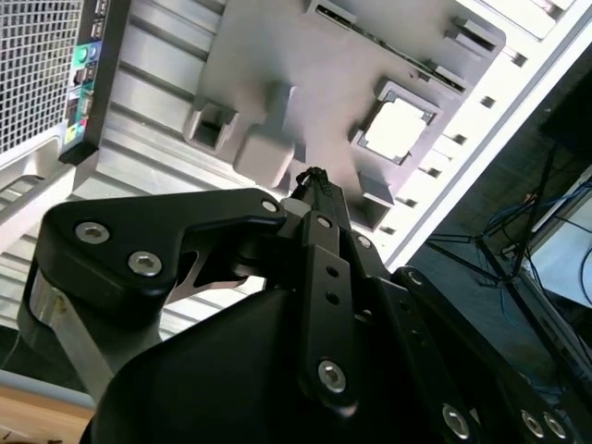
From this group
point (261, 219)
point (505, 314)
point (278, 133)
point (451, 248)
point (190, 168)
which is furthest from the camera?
point (505, 314)

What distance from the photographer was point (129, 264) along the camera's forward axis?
0.073 metres

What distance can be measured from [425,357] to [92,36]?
320mm

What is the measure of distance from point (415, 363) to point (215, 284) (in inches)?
2.32

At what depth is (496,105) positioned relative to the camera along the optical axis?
0.333m

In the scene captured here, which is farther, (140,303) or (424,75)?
(424,75)

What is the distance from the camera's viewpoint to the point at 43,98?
0.254m

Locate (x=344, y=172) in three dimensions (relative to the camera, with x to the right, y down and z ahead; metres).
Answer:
(0.049, -0.046, 0.365)

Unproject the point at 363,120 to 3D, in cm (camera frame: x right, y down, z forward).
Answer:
(6.4, -9.1, 33.7)

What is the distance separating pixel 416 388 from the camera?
0.072 meters

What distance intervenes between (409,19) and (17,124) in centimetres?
29.7

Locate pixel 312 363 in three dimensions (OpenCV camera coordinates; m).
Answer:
(0.003, 0.026, 0.066)

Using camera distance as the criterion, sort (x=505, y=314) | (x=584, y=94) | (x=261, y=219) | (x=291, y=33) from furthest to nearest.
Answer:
(x=505, y=314) → (x=584, y=94) → (x=291, y=33) → (x=261, y=219)

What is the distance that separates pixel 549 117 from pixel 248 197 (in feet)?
4.488

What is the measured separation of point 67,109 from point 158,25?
0.102m

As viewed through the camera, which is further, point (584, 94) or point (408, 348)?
point (584, 94)

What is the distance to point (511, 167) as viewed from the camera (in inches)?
49.73

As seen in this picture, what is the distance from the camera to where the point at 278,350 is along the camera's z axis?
0.074 meters

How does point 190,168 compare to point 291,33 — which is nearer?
point 291,33

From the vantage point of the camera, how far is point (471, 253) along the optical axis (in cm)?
136.5

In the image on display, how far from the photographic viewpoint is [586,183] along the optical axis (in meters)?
0.997

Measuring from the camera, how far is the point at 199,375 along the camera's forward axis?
6.2cm

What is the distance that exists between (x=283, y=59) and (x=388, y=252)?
0.240 meters
